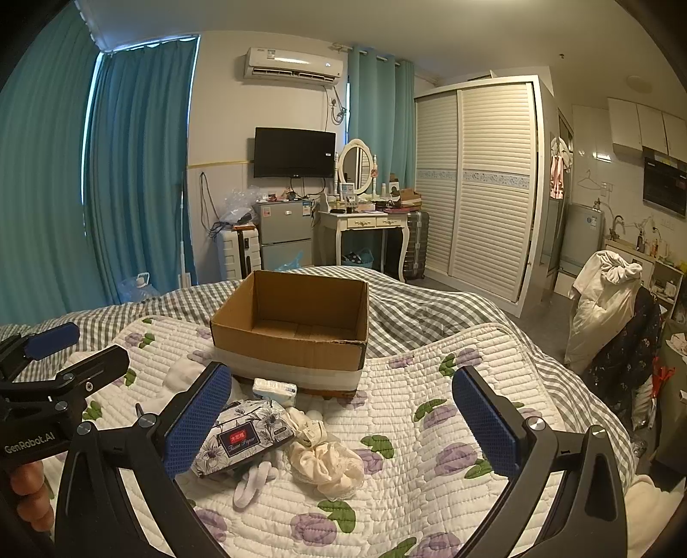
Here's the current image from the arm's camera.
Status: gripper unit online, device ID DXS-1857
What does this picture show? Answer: It shows a small furnished room seen from over a bed, where a gripper is held near a cardboard box and some small items.
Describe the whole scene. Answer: A bed with a floral quilt and a checked cover fills the foreground, with an open cardboard box and a few small items on it between black gripper jaws. Behind it are a dressing table with a mirror, a small fridge, a screen on the wall and a white wardrobe. Blue-green curtains hang on the left, and a kitchen area is on the right.
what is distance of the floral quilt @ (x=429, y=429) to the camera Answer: Its depth is about 11.2 inches.
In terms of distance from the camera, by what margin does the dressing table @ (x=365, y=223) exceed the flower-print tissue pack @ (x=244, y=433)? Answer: Around 75.8 inches, I think.
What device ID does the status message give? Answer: DXS-1857
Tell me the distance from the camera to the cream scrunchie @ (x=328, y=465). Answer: It's roughly 8.9 inches from the lens.
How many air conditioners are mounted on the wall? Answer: There is one air conditioner.
